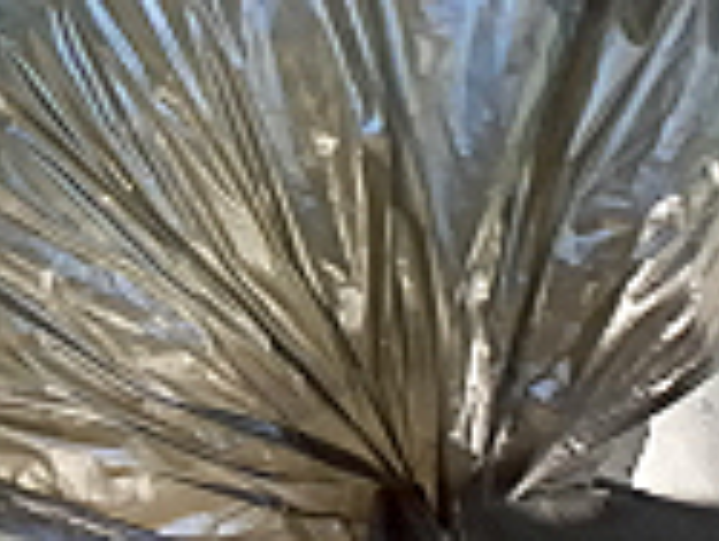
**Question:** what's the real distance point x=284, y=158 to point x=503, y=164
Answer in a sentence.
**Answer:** That's roughly 5.1cm.

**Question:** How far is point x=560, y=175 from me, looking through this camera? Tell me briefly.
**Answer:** 12.4cm, roughly.

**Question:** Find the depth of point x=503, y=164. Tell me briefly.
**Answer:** 12.3cm or so.

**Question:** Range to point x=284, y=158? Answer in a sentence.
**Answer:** It's 12.3cm away.

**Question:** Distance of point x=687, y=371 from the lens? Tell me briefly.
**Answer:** Depth: 14.2cm.

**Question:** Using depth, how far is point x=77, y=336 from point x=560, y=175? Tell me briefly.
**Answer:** roughly 12.5cm

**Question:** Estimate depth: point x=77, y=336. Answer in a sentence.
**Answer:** I'd say 12.9cm.

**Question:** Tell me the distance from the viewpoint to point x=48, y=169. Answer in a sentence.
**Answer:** I'd say 13.1cm.

